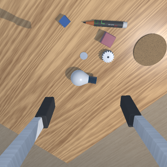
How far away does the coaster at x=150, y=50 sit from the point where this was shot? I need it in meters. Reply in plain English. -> The camera sees the coaster at x=150, y=50 at a depth of 0.424 meters.
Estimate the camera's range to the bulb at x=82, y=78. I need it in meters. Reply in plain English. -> In this image, the depth of the bulb at x=82, y=78 is roughly 0.426 meters.
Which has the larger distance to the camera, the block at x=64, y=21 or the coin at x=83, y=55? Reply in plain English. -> Checking the block at x=64, y=21 against the coin at x=83, y=55, the farther from the camera turns out to be the coin.
